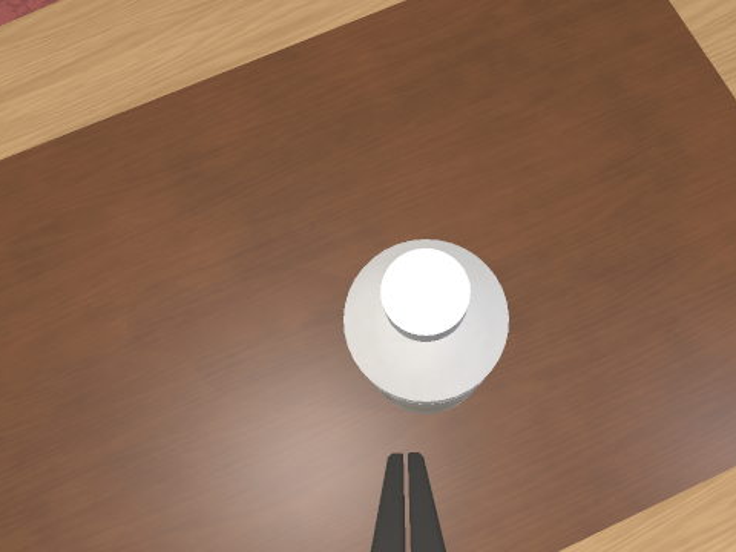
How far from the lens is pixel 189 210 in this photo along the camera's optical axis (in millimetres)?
376

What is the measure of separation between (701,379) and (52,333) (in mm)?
367

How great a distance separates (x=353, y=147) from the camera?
377mm

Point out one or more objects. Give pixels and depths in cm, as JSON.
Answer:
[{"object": "bottle", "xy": [427, 315], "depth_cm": 19.9}]

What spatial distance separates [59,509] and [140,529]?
0.046 m

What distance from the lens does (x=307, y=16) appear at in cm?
40.8

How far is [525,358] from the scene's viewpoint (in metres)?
0.332

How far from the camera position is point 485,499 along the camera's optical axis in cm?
31.5

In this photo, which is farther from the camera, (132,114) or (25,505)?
(132,114)

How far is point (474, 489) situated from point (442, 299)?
16.0cm

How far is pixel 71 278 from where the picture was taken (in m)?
0.371

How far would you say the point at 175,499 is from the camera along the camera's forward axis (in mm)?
331

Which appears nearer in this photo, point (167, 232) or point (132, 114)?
point (167, 232)

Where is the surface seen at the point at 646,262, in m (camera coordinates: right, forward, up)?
(0.161, 0.340, 0.008)

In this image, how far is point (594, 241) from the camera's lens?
0.346 metres

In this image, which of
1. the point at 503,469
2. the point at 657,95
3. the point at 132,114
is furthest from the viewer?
the point at 132,114

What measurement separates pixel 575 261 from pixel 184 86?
0.272 meters

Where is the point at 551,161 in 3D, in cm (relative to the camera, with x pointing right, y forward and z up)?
(11.2, 36.2, 7.0)
